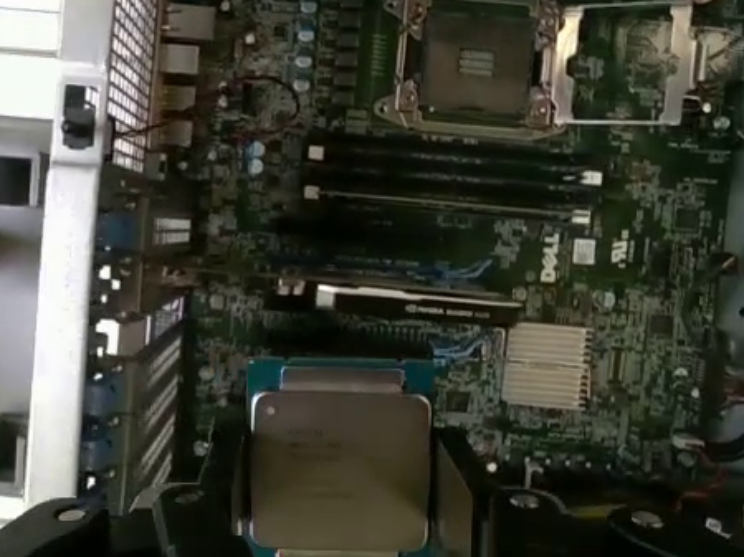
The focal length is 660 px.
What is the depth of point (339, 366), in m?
0.161
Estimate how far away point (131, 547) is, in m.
0.103
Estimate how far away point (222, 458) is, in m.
0.140
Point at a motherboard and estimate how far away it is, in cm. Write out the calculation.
Location: (462, 138)
Opposite edges: (180, 175), (726, 198)
Apparent size = sqrt((726 - 180)^2 + (198 - 175)^2) = 546 px
Real size: about 29.5 cm
Distance = focal length * real size / apparent size = 660 * 29.5 / 546 = 35.7 cm
